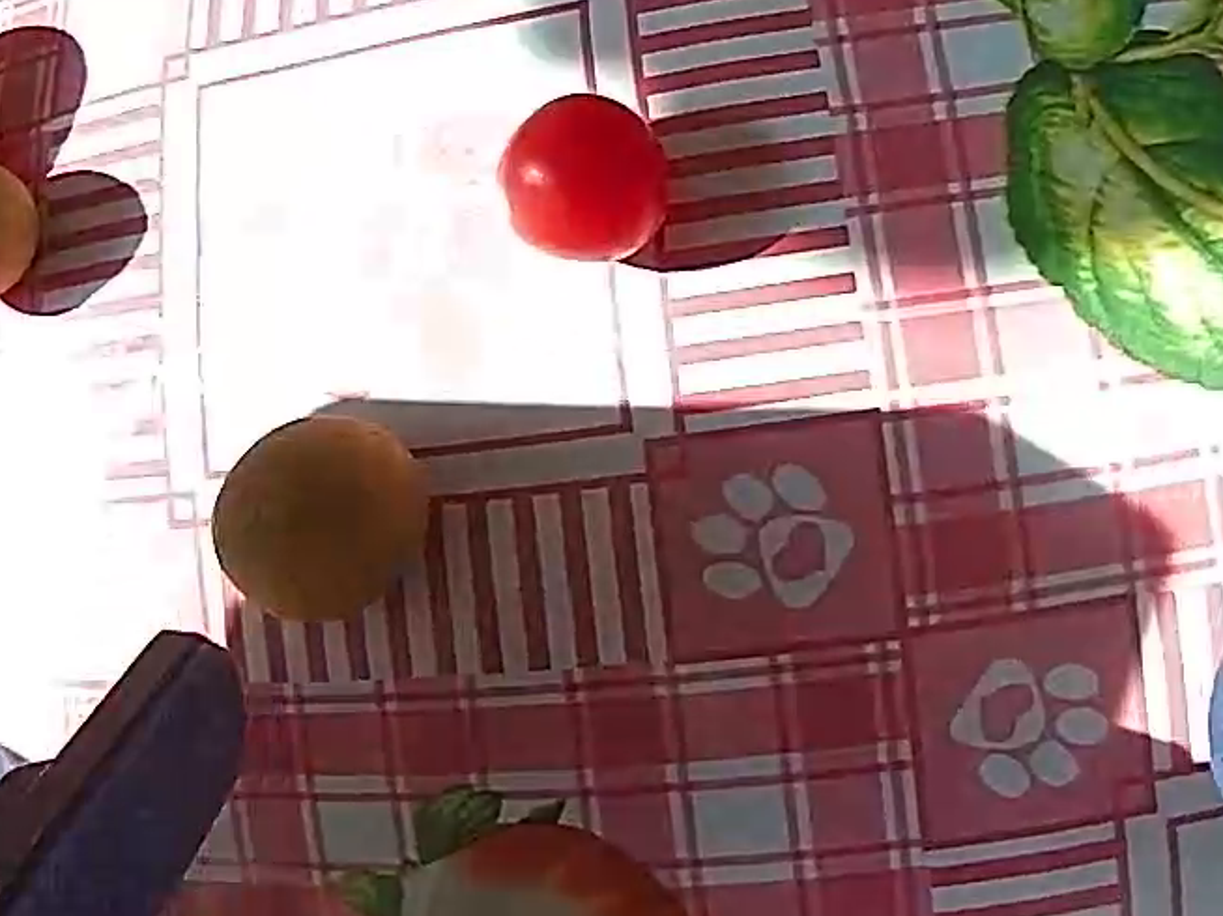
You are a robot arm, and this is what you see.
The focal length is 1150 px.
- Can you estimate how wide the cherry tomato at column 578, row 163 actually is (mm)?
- 21 millimetres.
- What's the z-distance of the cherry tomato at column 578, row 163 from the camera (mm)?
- 138 millimetres.
